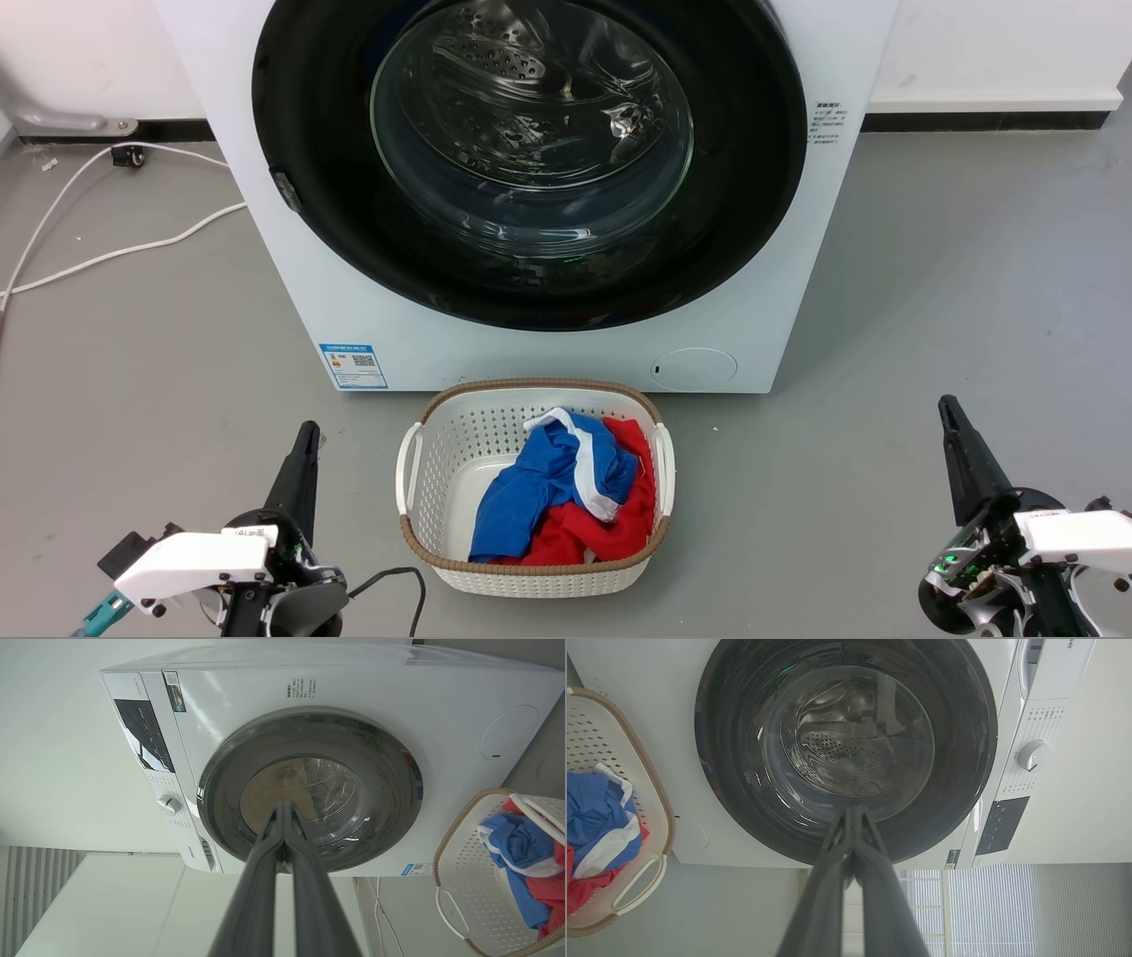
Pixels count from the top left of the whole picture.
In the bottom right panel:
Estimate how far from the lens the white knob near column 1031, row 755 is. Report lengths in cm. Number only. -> 41.6
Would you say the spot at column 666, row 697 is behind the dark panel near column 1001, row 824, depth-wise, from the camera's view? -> no
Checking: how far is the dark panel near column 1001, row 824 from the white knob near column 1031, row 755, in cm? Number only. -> 17.1
